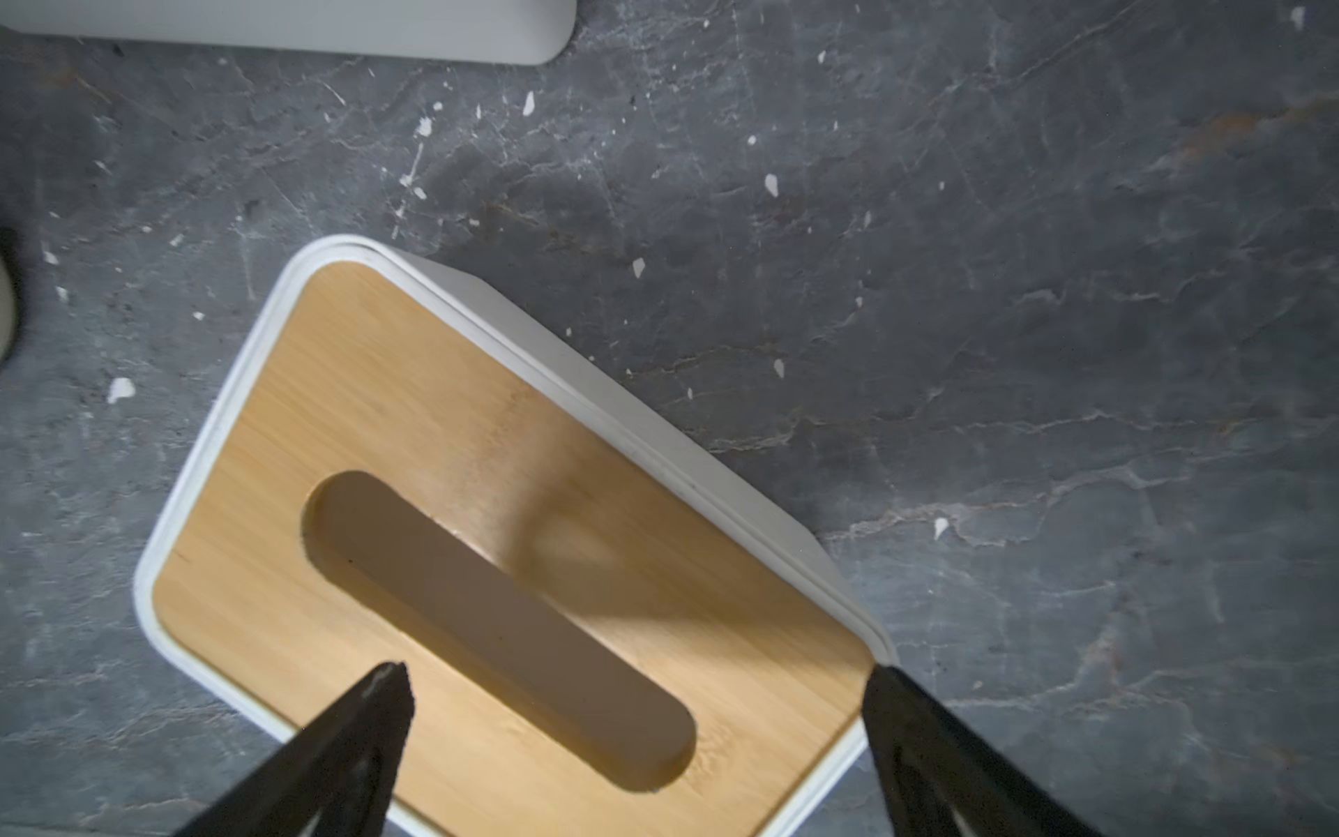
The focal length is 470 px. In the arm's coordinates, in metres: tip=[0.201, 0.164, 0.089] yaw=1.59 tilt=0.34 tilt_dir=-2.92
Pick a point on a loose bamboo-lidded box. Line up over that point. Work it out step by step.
Loose bamboo-lidded box: at (434, 434)
Where the gripper would land: (655, 618)
Error right in the image ~ -0.056 m
Error up in the image ~ 0.043 m
Image right, in the arm's axes = (cos(yaw), sin(yaw)) = (cos(1.59), sin(1.59)) = (-0.019, 1.000)
Image up, in the arm's axes = (-sin(yaw), cos(yaw)) = (-1.000, -0.019)
Move = error right * image right + error up * image up = -0.056 * (-0.019, 1.000) + 0.043 * (-1.000, -0.019) = (-0.042, -0.057) m
Target = tip + move = (0.201, 0.164) + (-0.042, -0.057) = (0.159, 0.107) m
Distance to move = sqrt((-0.042)**2 + (-0.057)**2) = 0.071 m
Lined up to begin with (within 0.02 m)? 0.071 >= 0.02, so no
